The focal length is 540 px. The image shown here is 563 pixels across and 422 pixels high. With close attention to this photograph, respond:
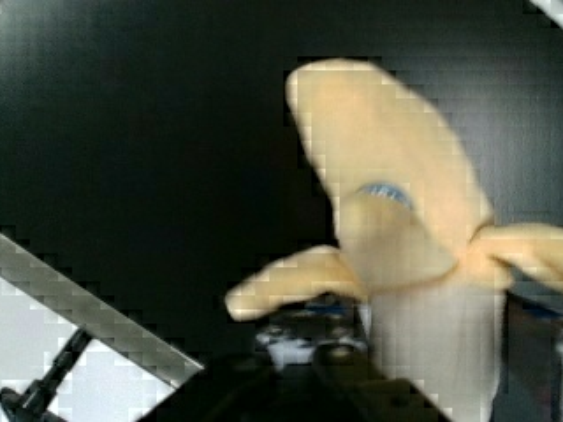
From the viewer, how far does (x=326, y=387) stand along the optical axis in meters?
0.101

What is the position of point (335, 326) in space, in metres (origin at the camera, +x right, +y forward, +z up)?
(0.012, 0.124, -0.026)

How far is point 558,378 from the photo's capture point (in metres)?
0.121

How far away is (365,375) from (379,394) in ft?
0.045

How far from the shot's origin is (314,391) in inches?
4.21

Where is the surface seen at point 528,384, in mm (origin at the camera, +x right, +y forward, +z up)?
(64, 138, -45)

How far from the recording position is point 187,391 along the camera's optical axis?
99mm

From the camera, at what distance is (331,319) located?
0.419ft

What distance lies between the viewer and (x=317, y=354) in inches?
4.41

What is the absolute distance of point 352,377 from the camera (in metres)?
0.101

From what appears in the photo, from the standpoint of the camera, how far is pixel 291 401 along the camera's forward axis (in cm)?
10.6

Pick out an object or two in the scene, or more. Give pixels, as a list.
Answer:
- banana (410,238)
